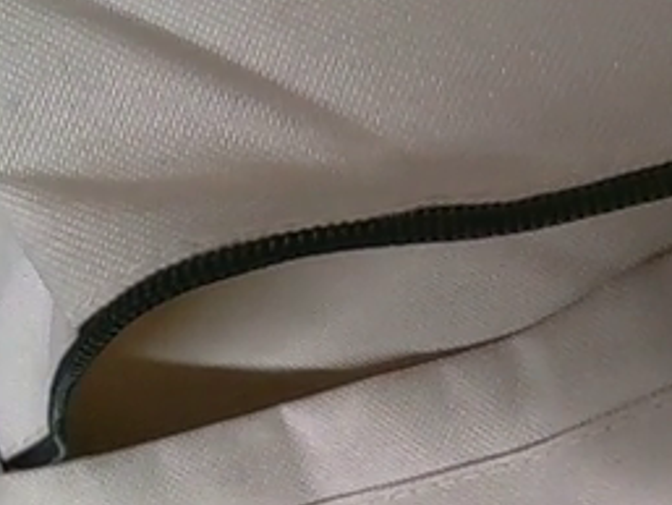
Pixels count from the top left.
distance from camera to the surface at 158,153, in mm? 153 millimeters or so.
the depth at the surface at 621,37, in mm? 151 millimeters, roughly.
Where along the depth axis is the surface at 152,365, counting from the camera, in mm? It's roughly 191 millimeters from the lens.
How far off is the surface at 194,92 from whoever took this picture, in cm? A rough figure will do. About 15 centimeters.
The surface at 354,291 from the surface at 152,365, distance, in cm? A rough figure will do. Around 4 centimeters.
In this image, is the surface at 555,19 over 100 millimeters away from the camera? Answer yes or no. Yes.
